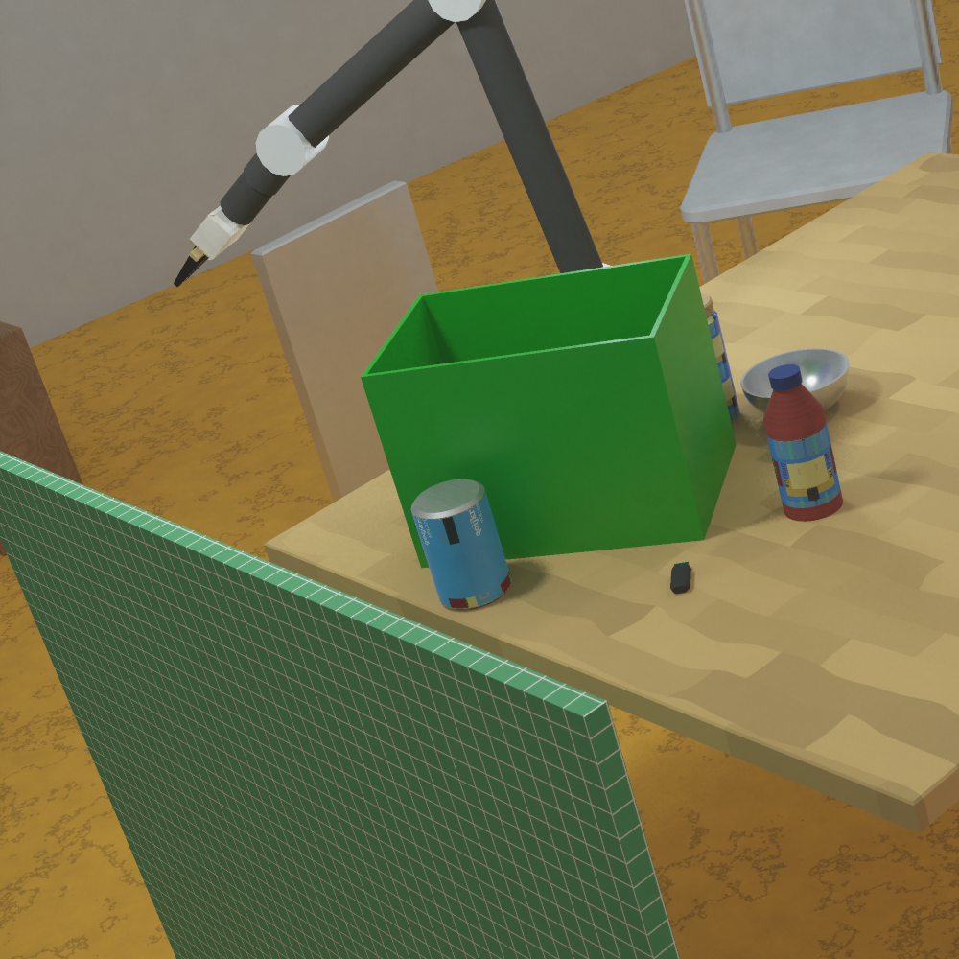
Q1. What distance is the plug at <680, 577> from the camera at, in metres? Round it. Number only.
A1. 1.9

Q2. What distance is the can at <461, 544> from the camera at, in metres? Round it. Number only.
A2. 1.9

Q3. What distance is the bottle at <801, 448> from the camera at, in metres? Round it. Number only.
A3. 1.9

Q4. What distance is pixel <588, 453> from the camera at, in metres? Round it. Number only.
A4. 1.9

